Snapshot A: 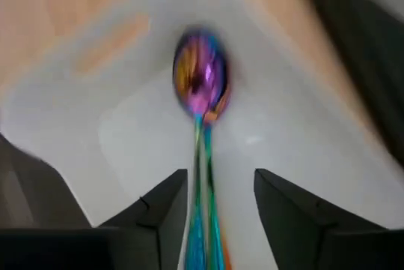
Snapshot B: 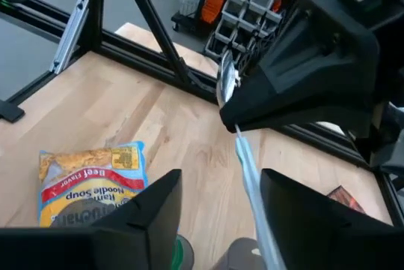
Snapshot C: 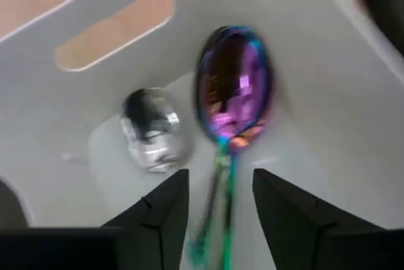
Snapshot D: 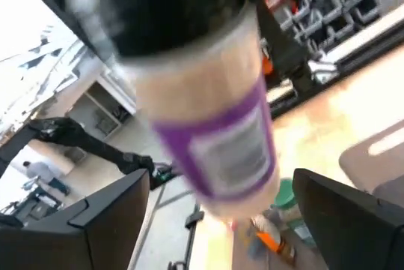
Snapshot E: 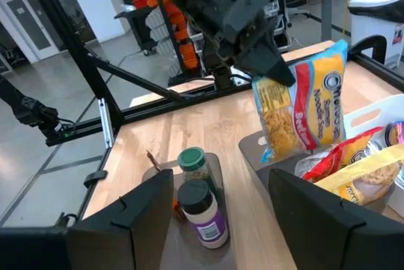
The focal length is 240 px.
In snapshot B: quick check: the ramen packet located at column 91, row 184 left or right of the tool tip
Left.
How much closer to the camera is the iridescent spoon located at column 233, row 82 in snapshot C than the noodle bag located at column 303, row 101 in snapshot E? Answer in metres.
0.171 m.
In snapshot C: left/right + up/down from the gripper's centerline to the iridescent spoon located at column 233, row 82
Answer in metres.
Right 0.008 m; up 0.037 m.
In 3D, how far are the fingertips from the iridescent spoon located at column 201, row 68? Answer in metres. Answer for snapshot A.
About 0.082 m.
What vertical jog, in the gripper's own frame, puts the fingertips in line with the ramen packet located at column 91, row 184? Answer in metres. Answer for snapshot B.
Down 0.101 m.
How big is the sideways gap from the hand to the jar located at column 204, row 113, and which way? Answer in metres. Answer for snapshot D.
Left 0.009 m.
